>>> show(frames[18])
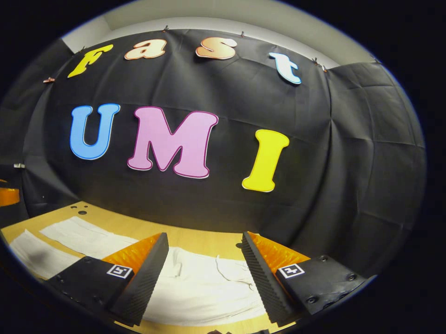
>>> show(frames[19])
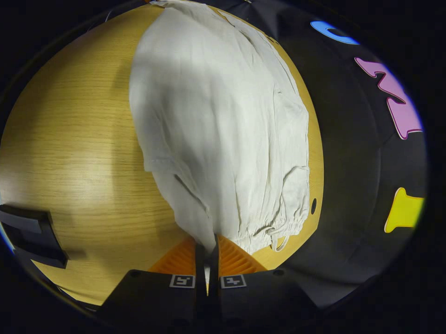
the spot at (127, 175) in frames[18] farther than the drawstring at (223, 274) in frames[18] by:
19.8 cm.
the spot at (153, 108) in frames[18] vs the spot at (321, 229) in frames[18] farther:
The spot at (321, 229) in frames[18].
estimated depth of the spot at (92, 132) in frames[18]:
47.3 cm.
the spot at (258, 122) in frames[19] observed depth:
19.3 cm.
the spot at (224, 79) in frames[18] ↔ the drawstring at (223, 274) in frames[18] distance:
84.5 cm.
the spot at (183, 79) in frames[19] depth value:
12.6 cm.
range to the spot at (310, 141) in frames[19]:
36.9 cm.
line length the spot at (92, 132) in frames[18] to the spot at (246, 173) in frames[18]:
75.0 cm.
